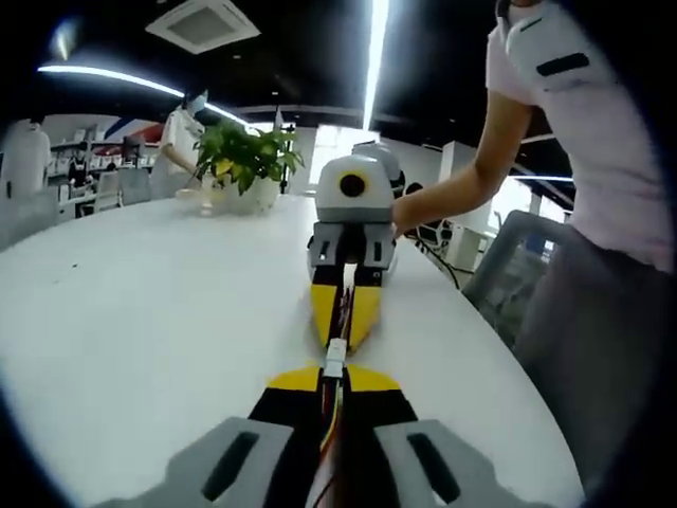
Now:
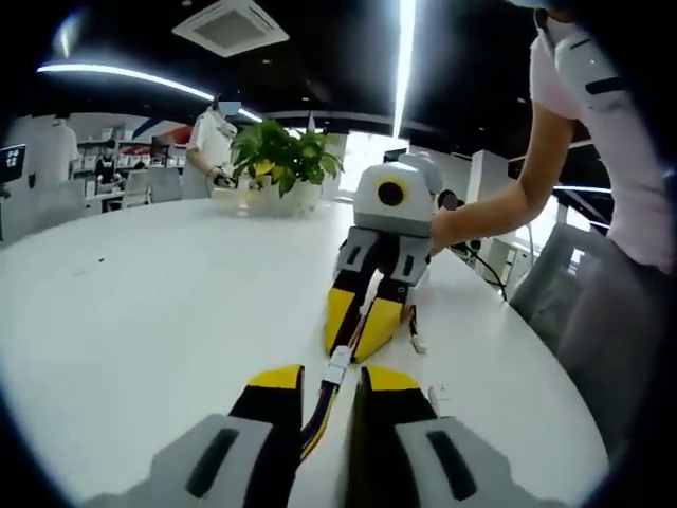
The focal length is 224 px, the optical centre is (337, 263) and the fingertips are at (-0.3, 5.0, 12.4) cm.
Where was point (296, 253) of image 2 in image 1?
[261, 250]
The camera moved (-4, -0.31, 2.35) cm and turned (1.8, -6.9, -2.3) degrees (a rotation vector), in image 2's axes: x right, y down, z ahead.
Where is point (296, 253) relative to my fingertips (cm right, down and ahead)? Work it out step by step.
Match in image 1: (261, 250)
Lens distortion: too large to triangulate
Estimated depth ~ 36.0 cm
Right of the camera = (x - centre x) * depth / focal length = (296 - 337) * 36.0 / 224 = -6.6 cm
Down from the camera = (y - centre y) * depth / focal length = (253 - 263) * 36.0 / 224 = -1.6 cm
From the fingertips = (right, down, depth) - fingertips = (-6.6, -1.6, 36.0) - (-0.3, 5.0, 12.4) = (-6.3, -6.6, 23.6) cm
Is that point where the fingertips would close? no
